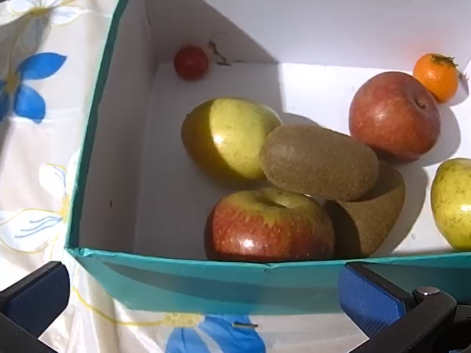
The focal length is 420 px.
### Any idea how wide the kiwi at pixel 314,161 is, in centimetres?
3.7 centimetres

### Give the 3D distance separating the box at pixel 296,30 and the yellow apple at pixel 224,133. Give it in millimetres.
126 millimetres

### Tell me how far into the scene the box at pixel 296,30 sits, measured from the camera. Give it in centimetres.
31.2 centimetres

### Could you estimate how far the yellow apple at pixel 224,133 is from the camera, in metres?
0.244 metres

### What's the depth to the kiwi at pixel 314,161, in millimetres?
213 millimetres

